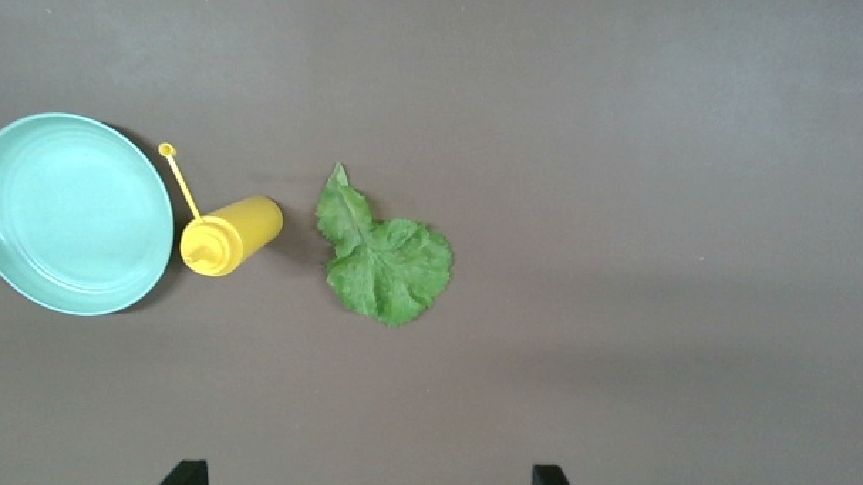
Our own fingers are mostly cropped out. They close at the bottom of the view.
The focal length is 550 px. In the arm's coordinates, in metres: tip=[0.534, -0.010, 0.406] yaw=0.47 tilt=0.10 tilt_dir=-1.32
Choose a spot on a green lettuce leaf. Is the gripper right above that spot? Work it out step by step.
Green lettuce leaf: pixel (390, 266)
Going straight down, the gripper lands at: (405, 251)
Gap right in the image ≈ -0.017 m
Gap up in the image ≈ -0.015 m
Image right, in the arm's axes = (cos(yaw), sin(yaw)) = (cos(0.47), sin(0.47)) = (0.892, 0.453)
Image up, in the arm's axes = (-sin(yaw), cos(yaw)) = (-0.453, 0.892)
Move = gap right * image right + gap up * image up = -0.017 * (0.892, 0.453) + (-0.015) * (-0.453, 0.892) = (-0.008, -0.021) m
New position = tip + move = (0.534, -0.010) + (-0.008, -0.021) = (0.526, -0.031) m
Distance to move = sqrt((-0.008)^2 + (-0.021)^2) = 0.022 m
Lined up (within 0.02 m)? 0.022 >= 0.02, so no
